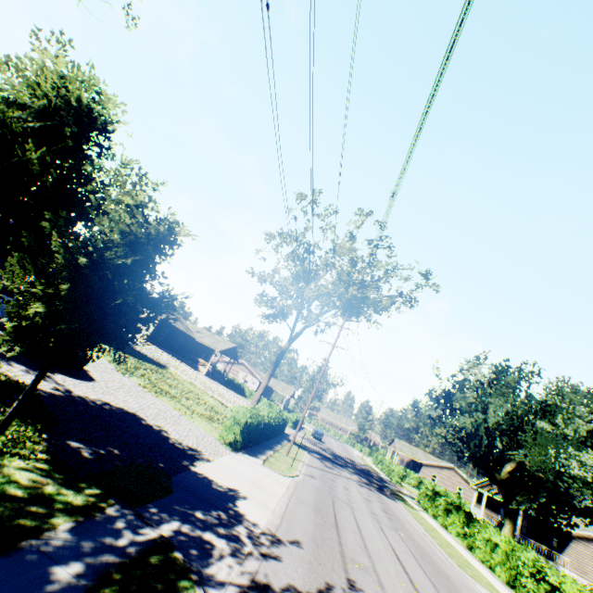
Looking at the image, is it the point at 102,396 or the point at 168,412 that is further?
the point at 168,412

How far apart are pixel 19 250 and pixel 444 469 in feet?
242

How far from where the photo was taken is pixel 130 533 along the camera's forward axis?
18.8ft

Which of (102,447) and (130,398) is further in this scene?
(130,398)

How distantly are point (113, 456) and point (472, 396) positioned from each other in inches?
942

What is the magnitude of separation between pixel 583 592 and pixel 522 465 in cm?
740

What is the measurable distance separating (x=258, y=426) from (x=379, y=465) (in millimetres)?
43680

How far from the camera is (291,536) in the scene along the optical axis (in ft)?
30.2

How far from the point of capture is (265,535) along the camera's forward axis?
848 cm

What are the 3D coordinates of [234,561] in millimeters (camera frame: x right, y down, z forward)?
(-1377, 5911, 6625)

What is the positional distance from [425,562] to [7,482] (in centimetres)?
1602

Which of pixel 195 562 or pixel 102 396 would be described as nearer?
pixel 195 562

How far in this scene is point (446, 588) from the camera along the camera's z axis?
11.4 meters

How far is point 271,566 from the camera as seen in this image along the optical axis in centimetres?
713

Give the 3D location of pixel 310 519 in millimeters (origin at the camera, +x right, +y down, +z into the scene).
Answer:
(559, 8672, 11539)

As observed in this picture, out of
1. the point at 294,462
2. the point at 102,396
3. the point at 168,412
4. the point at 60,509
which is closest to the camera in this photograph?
the point at 60,509

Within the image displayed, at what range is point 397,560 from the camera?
1184 cm

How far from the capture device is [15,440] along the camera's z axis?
664 centimetres

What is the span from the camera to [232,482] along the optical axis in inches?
440

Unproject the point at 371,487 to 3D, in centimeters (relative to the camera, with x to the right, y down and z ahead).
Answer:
(683, 1751, 2714)

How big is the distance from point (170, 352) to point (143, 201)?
132 feet

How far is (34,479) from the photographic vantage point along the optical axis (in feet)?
19.4

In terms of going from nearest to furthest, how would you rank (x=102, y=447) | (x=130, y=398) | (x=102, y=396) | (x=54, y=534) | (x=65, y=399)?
(x=54, y=534) < (x=102, y=447) < (x=65, y=399) < (x=102, y=396) < (x=130, y=398)
